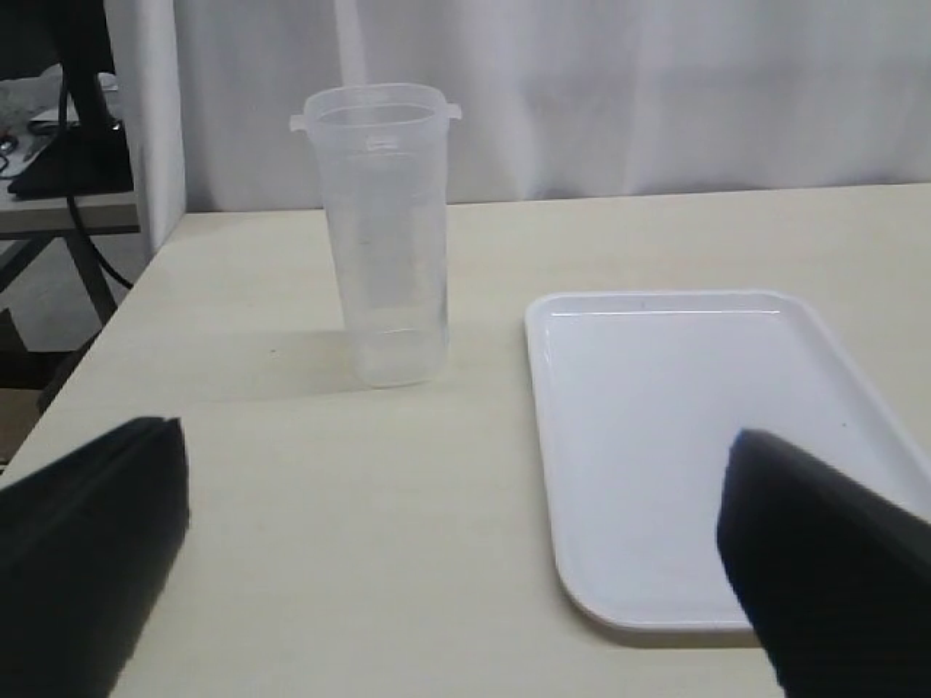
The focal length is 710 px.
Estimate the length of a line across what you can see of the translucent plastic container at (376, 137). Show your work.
Physical size ~ 18.0 cm
Edge pixels: (376, 85), (376, 386)
Size in the image = 386 - 85 = 301 px
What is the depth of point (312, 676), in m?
0.287
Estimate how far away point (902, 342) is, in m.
0.469
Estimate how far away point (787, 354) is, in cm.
45.9
